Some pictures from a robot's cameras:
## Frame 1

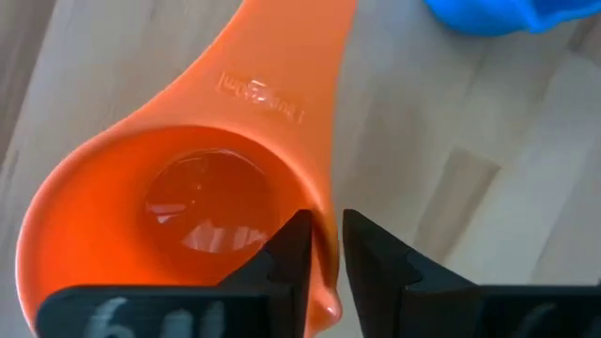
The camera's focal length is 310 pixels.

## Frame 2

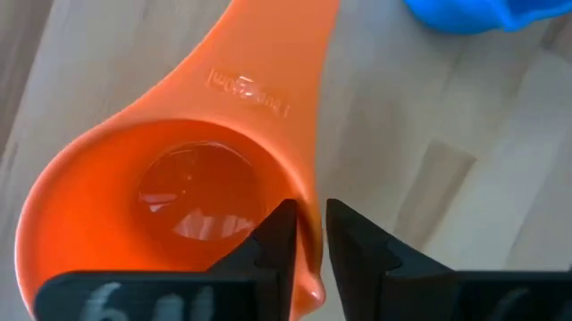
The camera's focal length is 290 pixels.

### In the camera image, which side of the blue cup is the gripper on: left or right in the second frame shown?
left

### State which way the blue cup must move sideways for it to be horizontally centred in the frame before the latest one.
left

